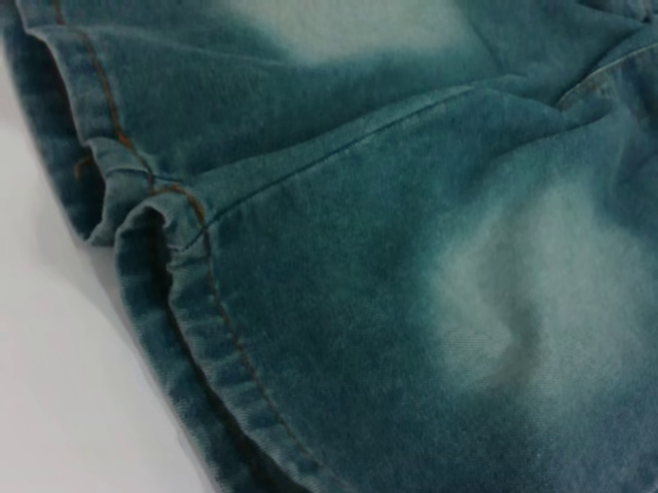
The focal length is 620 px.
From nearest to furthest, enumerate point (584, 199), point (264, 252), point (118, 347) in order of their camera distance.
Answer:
point (118, 347), point (264, 252), point (584, 199)

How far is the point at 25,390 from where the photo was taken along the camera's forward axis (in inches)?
7.50

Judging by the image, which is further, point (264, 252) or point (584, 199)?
point (584, 199)

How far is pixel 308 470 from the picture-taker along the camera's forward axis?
0.686 ft

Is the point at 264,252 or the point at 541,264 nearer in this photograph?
the point at 264,252

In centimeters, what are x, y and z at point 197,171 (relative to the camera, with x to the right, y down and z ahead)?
(-4.7, -3.0, 23.8)

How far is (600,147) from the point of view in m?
0.343

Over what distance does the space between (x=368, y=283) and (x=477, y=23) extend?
0.720ft

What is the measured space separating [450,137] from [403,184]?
1.81 inches

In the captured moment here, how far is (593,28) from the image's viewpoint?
43.0 centimetres

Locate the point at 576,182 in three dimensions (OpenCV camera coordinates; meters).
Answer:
(0.133, -0.035, 0.330)

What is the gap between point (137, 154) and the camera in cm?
23.1

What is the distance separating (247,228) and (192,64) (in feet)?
0.236

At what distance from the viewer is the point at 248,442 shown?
0.207 meters

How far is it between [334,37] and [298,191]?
0.103 m

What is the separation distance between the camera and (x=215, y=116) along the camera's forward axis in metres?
0.252

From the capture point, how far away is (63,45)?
23.2 centimetres

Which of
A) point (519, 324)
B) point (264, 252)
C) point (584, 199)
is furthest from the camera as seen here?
point (584, 199)

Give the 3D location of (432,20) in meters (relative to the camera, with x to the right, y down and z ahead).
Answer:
(0.063, -0.133, 0.363)

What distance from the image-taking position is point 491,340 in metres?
0.259

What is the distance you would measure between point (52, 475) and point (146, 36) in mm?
168

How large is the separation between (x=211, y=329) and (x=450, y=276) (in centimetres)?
10.8

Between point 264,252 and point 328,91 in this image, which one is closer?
point 264,252
